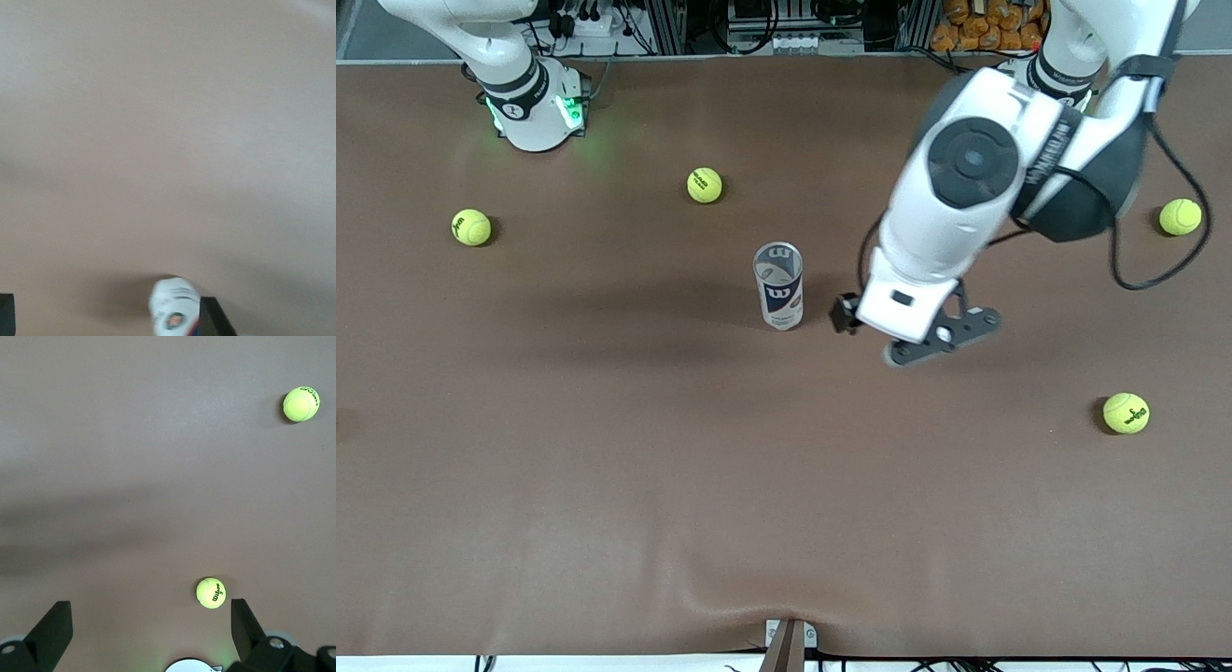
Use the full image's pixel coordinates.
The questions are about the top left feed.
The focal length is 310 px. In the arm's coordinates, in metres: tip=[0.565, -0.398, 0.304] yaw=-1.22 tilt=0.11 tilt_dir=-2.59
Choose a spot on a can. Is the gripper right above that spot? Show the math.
Can: at (176, 334)
Spot straight below the gripper: (115, 197)
Offset right in the image ≈ 0.069 m
Offset up in the image ≈ -0.141 m
Image right, in the arm's axes = (cos(yaw), sin(yaw)) = (cos(-1.22), sin(-1.22)) = (0.344, -0.939)
Image up, in the arm's axes = (-sin(yaw), cos(yaw)) = (0.939, 0.344)
Move = offset right × image right + offset up × image up = 0.069 × (0.344, -0.939) + (-0.141) × (0.939, 0.344) = (-0.109, -0.113) m
New position = tip + move = (0.565, -0.398) + (-0.109, -0.113) = (0.456, -0.511) m
Distance to move = √((-0.109)² + (-0.113)²) = 0.157 m
Lined up (within 0.02 m)? 0.157 ≥ 0.02, so no
